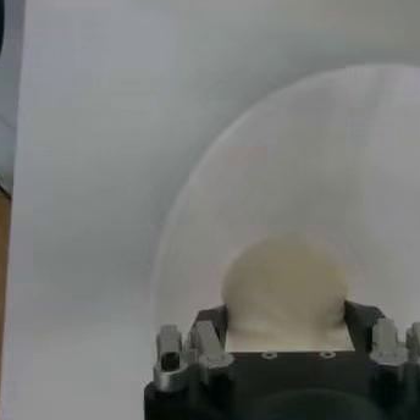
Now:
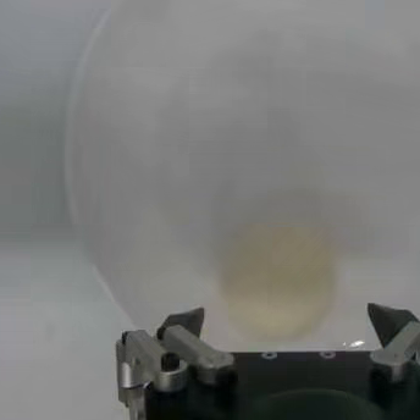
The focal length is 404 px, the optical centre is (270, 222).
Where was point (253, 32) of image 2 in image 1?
[326, 169]
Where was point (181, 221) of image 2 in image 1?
hidden
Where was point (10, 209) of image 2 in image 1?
[96, 352]
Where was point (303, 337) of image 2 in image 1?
out of view
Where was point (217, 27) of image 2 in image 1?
[292, 169]
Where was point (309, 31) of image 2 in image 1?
[381, 163]
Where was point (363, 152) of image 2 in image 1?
out of view
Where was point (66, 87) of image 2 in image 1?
[149, 233]
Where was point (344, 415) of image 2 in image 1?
on the gripper
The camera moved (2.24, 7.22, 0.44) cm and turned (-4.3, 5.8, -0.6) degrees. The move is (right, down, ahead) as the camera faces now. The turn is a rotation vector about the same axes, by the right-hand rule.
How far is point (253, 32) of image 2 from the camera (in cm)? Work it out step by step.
In image 1: (326, 169)
Lens distortion: small
With the camera's turn undone = (326, 169) rotated by (4.3, -5.8, 0.6) degrees = (286, 139)
Parallax in y = 139 - 32 = 107 px
Pixels from centre = 139 - 222 = -83 px
Depth = (focal length · move down - pixels from centre · move ahead) / parallax = (404 · 7.22 - (-83) · 0.44) / 107 = (2916.88 - (-36.52)) / 107 = 2953.4 / 107 = 27.6 cm
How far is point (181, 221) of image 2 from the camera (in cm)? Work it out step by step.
In image 1: hidden, so can't triangulate
Depth by eye ≈ 27.1 cm
